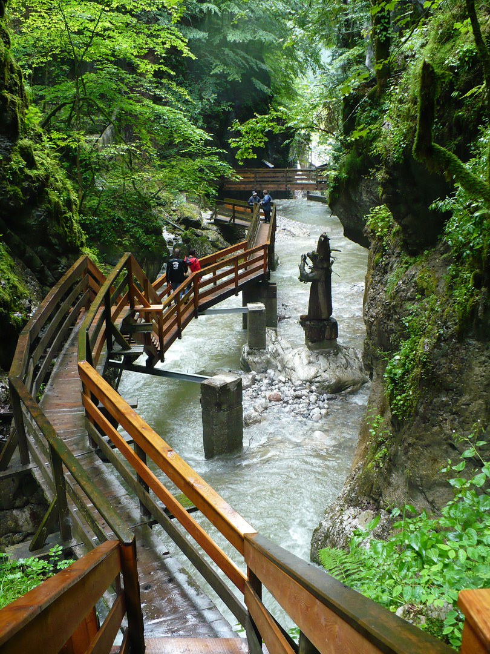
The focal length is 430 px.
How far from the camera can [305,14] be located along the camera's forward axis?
47.3 feet

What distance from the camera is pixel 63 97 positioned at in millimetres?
13453

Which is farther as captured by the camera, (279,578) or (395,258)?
(395,258)

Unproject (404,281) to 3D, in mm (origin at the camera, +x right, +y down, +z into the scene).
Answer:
(2339, -670, 6242)

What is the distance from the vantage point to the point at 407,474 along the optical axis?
14.5ft

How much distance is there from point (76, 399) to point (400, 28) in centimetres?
1024

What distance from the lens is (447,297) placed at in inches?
189

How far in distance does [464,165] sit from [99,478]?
14.1 feet

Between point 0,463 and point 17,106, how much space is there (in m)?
6.61

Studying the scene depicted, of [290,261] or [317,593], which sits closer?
[317,593]

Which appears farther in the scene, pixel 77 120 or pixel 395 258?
pixel 77 120

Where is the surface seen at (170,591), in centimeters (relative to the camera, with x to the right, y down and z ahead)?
(-47, 167, 269)

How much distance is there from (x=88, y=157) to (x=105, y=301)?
9595 mm

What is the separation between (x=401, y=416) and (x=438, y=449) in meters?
0.67

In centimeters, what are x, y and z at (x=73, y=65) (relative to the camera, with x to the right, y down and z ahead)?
(-602, -918, 1492)

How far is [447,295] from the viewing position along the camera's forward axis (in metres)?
4.84

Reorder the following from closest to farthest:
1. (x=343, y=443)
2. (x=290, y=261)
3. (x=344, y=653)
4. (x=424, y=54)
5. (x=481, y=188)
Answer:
(x=344, y=653), (x=481, y=188), (x=424, y=54), (x=343, y=443), (x=290, y=261)

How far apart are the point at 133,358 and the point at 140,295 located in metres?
1.35

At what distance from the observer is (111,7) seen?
36.9 ft

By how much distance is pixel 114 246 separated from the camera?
14406 millimetres

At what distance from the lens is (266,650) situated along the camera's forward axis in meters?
2.67

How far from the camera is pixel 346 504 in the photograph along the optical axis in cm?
559

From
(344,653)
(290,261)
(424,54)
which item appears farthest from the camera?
(290,261)
